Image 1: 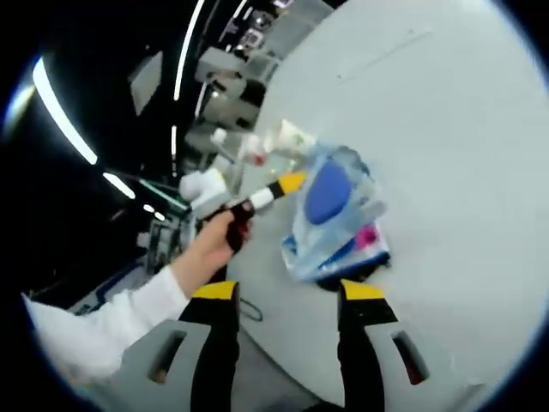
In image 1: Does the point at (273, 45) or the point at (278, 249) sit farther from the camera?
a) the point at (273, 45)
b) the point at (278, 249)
a) the point at (273, 45)
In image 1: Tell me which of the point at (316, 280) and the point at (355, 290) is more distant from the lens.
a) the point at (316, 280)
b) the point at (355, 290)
a) the point at (316, 280)
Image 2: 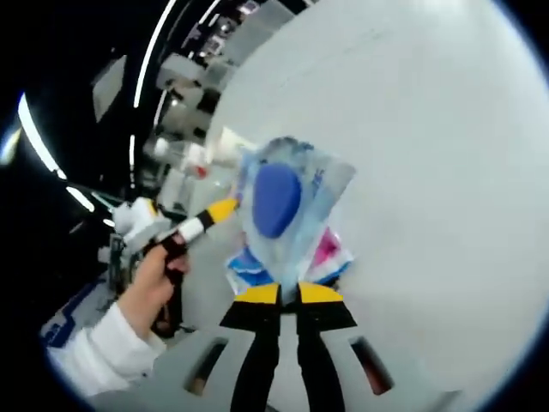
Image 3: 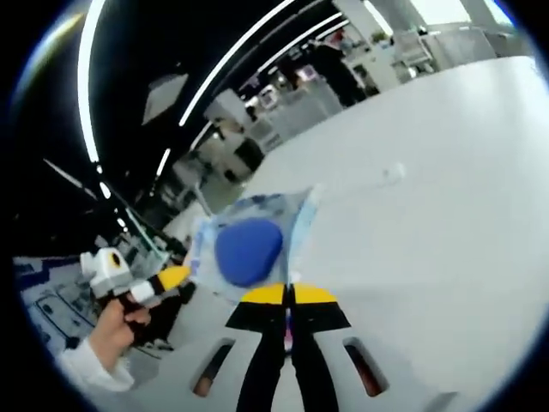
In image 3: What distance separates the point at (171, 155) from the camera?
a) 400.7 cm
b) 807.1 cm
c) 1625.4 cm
a) 400.7 cm
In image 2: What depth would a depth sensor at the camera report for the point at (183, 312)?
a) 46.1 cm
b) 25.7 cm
a) 46.1 cm
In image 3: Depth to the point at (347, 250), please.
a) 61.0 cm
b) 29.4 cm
b) 29.4 cm
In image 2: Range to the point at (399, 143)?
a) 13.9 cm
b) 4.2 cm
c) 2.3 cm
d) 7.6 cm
a) 13.9 cm
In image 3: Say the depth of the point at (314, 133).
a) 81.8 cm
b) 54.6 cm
a) 81.8 cm
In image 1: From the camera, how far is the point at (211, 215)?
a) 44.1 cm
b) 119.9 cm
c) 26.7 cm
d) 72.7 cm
c) 26.7 cm
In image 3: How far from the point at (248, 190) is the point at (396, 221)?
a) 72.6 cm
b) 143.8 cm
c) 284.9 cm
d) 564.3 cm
a) 72.6 cm
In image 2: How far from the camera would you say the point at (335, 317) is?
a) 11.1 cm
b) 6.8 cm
b) 6.8 cm
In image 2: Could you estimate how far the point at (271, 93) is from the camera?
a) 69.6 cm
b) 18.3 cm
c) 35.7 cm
c) 35.7 cm
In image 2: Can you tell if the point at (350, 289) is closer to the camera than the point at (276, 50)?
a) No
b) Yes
b) Yes
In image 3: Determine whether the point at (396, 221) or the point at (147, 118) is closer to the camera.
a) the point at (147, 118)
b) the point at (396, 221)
b) the point at (396, 221)
